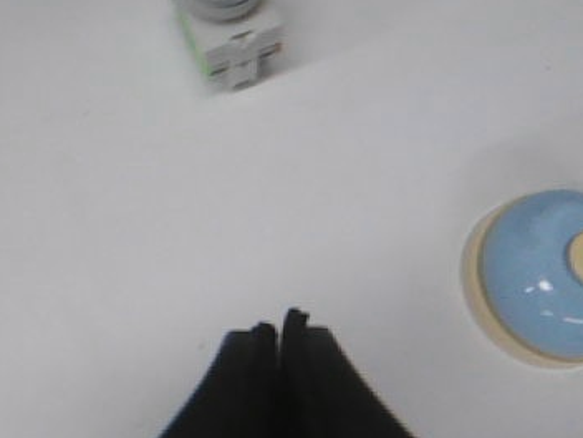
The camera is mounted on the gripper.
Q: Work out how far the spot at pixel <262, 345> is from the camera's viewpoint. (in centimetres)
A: 11.4 cm.
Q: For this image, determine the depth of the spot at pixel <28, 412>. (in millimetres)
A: 277 mm.
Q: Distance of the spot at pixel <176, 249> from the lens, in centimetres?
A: 30.0 cm.
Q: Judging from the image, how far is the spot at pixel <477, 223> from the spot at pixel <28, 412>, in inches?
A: 6.8 in.
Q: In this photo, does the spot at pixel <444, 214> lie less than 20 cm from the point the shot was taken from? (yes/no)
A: No.
